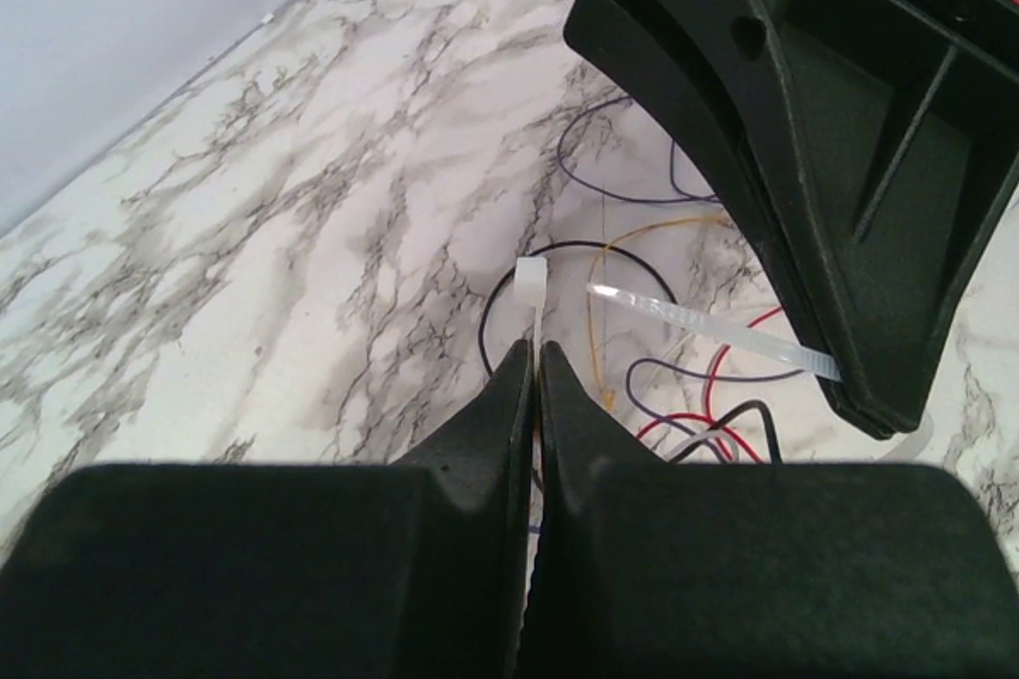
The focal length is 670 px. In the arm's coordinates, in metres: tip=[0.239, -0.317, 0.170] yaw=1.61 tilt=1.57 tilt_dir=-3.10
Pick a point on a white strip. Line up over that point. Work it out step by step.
White strip: pixel (803, 362)
Where the gripper would land: (603, 567)
Gap right in the picture ≈ 0.059 m
Gap up in the picture ≈ -0.010 m, after correcting for the viewing angle (in raw pixels, the point is above the landing spot)
Picture right, in the arm's axes = (cos(yaw), sin(yaw)) = (cos(1.61), sin(1.61)) = (-0.039, 0.999)
Picture up, in the arm's axes = (-sin(yaw), cos(yaw)) = (-0.999, -0.039)
Move = gap right * picture right + gap up * picture up = 0.059 * (-0.039, 0.999) + (-0.010) * (-0.999, -0.039) = (0.008, 0.059) m
Goal = tip + move = (0.239, -0.317) + (0.008, 0.059) = (0.247, -0.258) m
Distance to move = sqrt(0.008^2 + 0.059^2) = 0.060 m
Already lined up (within 0.02 m)? 0.060 >= 0.02, so no
